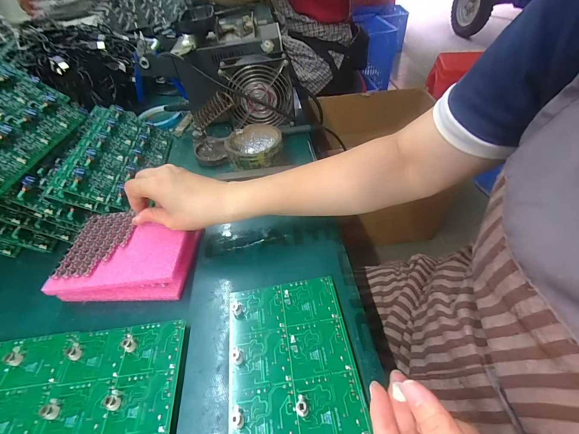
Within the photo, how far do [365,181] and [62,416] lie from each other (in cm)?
35.8

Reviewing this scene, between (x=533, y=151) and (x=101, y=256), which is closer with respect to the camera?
(x=533, y=151)

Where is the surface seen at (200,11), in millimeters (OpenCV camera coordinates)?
(-160, -370, 505)

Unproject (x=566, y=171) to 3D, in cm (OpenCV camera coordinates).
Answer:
(16.4, -2.7, 16.7)

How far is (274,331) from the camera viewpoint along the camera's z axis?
26.6 centimetres

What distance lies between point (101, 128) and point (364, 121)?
3.221 feet

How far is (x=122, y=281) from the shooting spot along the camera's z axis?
0.293m

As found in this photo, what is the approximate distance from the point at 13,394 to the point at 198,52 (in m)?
0.494

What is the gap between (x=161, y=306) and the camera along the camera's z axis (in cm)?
30.3

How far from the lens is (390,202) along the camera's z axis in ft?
1.123

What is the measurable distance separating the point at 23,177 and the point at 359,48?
113.3 cm

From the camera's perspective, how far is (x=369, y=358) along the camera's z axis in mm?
253

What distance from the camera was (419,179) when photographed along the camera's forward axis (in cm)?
31.7

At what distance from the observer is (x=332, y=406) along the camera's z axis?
0.723 feet

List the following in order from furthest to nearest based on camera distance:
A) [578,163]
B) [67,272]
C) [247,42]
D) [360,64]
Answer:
[360,64] > [247,42] > [67,272] > [578,163]

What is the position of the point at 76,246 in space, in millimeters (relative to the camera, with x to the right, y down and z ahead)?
(-251, 35, 329)

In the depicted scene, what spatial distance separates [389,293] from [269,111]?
1.216ft

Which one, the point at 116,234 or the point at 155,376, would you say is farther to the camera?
the point at 116,234

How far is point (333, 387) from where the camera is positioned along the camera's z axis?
229 mm

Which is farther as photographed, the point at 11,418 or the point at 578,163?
the point at 11,418

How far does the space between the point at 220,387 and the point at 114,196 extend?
285mm

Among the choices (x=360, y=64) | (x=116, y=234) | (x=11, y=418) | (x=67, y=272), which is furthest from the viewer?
(x=360, y=64)

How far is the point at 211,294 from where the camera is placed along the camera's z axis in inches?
12.24
